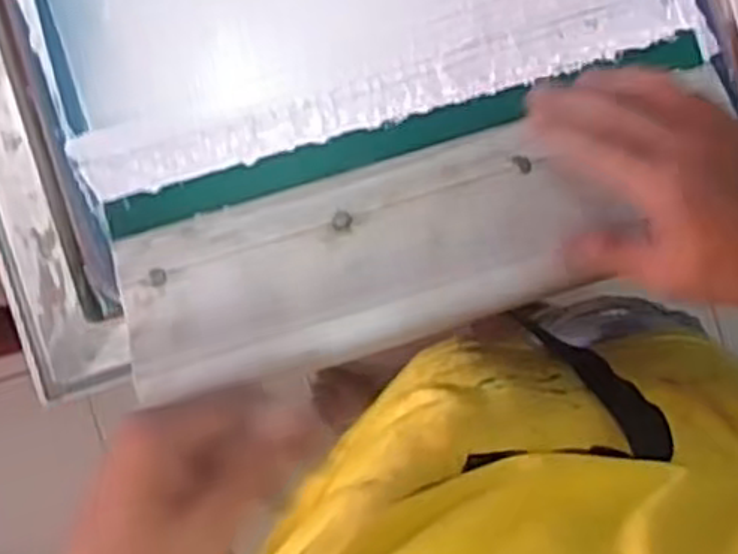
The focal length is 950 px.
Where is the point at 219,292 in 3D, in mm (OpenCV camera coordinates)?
(-78, 7, 510)

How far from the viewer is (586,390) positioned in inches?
19.30

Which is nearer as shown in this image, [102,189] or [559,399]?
[559,399]

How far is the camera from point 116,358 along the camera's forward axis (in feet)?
1.750

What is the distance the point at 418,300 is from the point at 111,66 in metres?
0.221

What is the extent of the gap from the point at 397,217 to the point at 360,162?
0.044 meters

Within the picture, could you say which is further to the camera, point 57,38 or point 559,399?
point 57,38

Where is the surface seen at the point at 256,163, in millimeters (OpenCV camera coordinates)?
(-62, -64, 538)

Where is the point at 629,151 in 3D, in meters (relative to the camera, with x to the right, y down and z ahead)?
(0.121, -0.058, 0.429)

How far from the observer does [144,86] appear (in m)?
0.546

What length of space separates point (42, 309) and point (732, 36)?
1.374 ft

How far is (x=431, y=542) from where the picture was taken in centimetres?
38.9

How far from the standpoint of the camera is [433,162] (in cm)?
52.2

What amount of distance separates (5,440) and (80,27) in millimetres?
1009

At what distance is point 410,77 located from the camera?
0.539m

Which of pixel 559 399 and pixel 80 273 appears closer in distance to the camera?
pixel 559 399

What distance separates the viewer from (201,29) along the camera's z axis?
545 millimetres

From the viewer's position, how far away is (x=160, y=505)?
39.5 centimetres

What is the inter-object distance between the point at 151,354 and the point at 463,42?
0.243 m

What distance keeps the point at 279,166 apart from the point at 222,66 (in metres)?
0.069

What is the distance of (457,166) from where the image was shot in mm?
518
